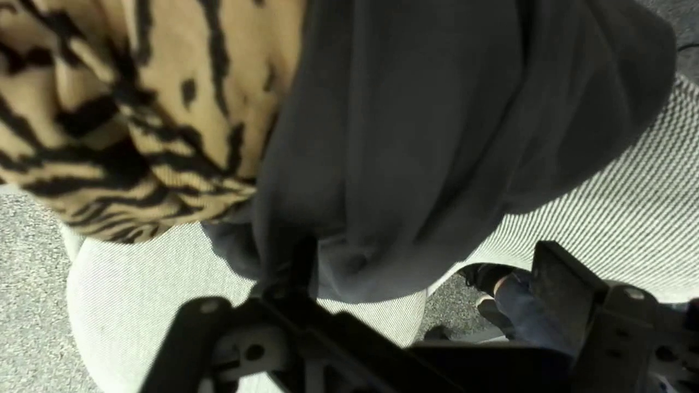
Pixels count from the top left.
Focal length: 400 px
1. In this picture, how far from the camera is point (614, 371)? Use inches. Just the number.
3.1
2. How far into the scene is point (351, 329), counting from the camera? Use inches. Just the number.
3.6
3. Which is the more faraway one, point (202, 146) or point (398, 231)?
point (398, 231)
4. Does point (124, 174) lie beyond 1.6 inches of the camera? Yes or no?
yes
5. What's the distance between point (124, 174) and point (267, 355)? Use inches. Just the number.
2.4
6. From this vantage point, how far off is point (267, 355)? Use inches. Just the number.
4.5
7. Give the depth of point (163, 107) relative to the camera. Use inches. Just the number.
3.4
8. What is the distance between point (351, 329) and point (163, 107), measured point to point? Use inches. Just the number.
2.5
